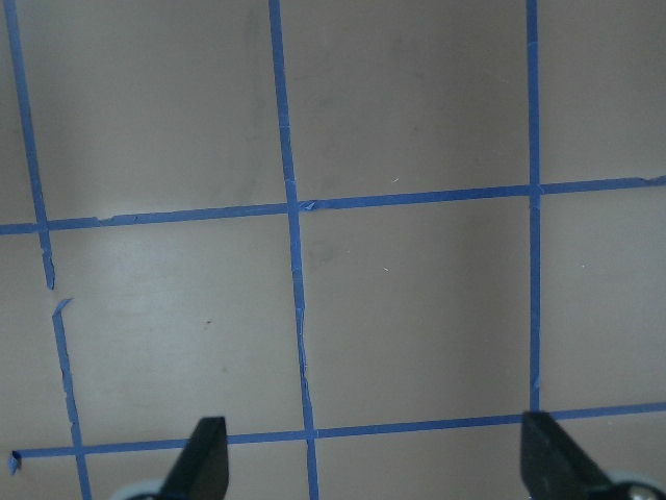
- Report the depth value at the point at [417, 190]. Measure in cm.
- 46.8cm
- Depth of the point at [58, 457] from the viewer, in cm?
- 50.5cm
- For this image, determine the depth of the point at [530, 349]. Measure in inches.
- 19.5in
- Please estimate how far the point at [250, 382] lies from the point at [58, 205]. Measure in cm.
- 25.5cm
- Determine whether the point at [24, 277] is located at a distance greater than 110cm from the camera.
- nope
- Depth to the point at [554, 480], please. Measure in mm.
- 123mm
